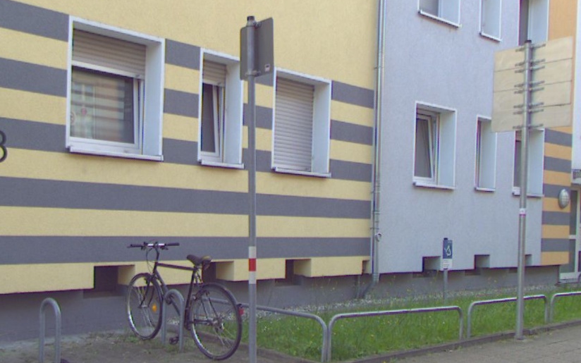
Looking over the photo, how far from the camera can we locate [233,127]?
360 inches

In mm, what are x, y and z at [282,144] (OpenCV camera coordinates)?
(-144, -508, 10096)

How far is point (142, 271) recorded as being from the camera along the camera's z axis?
7.30 m

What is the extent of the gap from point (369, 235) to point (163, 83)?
14.9ft

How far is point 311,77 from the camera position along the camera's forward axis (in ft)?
34.4

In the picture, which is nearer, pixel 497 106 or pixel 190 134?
pixel 190 134

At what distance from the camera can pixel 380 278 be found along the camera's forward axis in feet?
38.3

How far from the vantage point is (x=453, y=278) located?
522 inches

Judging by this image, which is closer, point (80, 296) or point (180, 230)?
point (80, 296)

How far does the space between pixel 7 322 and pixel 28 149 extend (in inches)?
66.4

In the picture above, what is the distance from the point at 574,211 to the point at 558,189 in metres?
2.10

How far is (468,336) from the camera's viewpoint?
27.1 feet

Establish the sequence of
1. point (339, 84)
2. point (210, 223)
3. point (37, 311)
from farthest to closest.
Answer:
point (339, 84)
point (210, 223)
point (37, 311)

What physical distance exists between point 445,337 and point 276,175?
3001 mm

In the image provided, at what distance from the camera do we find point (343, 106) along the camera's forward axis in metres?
10.7

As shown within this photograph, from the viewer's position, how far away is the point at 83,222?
7192 mm

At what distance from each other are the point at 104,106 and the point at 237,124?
1.86m

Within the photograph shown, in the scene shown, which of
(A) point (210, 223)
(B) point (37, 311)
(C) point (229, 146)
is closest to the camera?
(B) point (37, 311)

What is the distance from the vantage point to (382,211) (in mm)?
11496

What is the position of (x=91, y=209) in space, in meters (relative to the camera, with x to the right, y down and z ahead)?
(-2.13, 0.28, 7.27)

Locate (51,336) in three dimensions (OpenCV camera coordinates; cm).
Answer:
(-245, 153, 684)

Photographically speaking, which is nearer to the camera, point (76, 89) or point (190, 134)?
point (76, 89)

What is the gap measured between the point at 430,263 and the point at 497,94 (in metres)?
4.21
